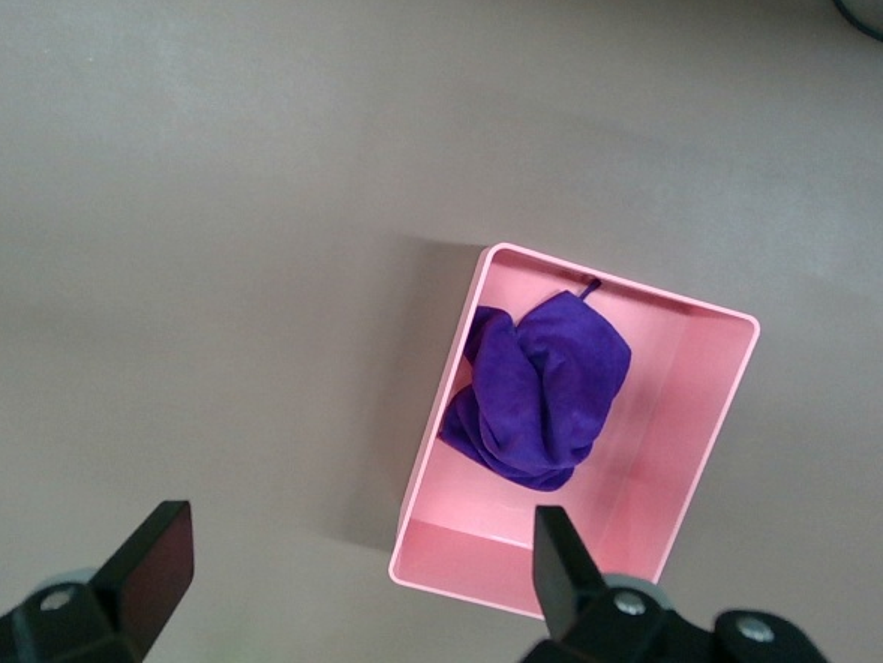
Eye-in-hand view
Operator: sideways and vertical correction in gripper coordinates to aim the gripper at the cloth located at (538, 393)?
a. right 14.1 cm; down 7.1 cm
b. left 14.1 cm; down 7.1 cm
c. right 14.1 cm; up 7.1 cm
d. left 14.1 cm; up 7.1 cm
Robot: a
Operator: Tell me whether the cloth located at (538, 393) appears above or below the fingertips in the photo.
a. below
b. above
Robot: b
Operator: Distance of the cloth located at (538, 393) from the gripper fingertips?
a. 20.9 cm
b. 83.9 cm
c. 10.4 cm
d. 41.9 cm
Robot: d
